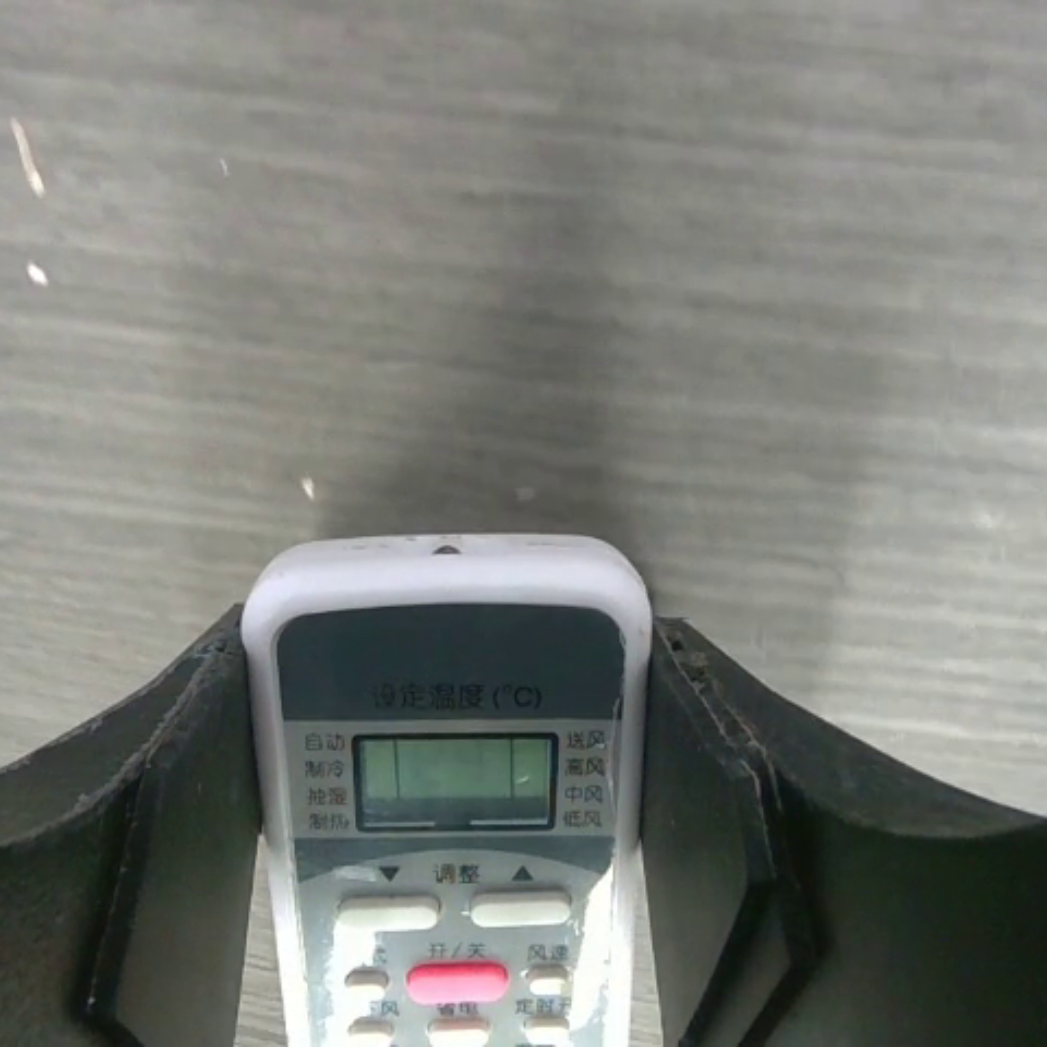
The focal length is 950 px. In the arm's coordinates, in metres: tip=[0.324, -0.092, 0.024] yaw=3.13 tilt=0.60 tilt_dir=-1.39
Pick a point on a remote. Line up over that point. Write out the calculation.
Remote: pixel (448, 720)
Spot straight below the gripper: (466, 641)
Gap right in the image ~ 0.002 m
Gap up in the image ~ 0.001 m
Image right, in the arm's axes = (cos(yaw), sin(yaw)) = (cos(3.13), sin(3.13)) = (-1.000, 0.012)
Image up, in the arm's axes = (-sin(yaw), cos(yaw)) = (-0.012, -1.000)
Move = gap right * image right + gap up * image up = 0.002 * (-1.000, 0.012) + 0.001 * (-0.012, -1.000) = (-0.002, -0.001) m
New position = tip + move = (0.324, -0.092) + (-0.002, -0.001) = (0.322, -0.093) m
Distance to move = sqrt((-0.002)**2 + (-0.001)**2) = 0.002 m
Lined up already (within 0.02 m)? 0.002 < 0.02, so yes
